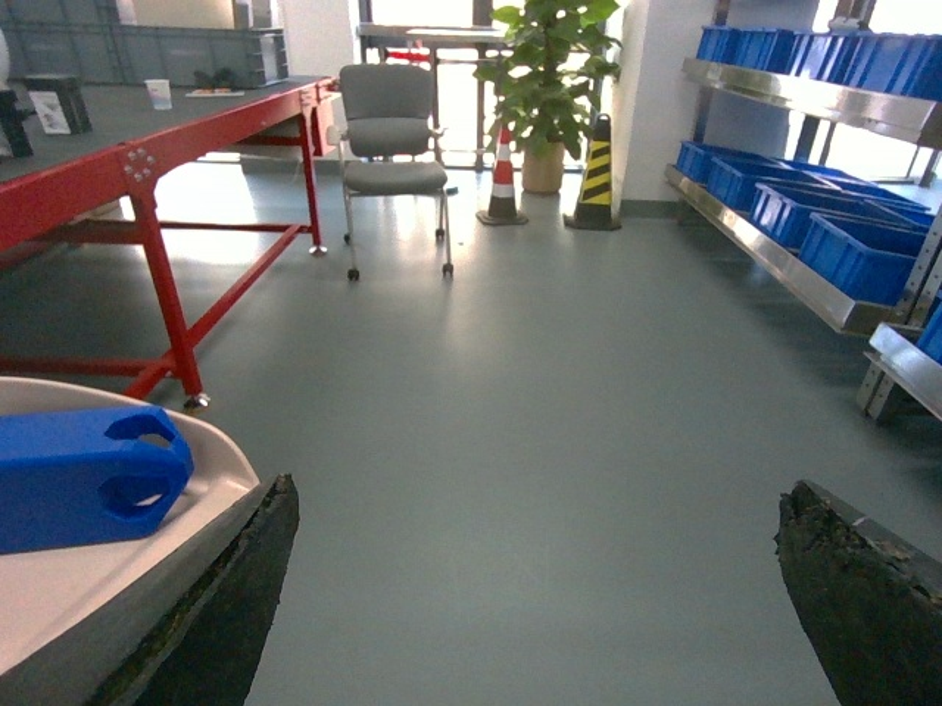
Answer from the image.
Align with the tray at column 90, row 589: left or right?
left

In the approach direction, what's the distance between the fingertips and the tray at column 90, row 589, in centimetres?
8.2

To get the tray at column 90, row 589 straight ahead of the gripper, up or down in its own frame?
down

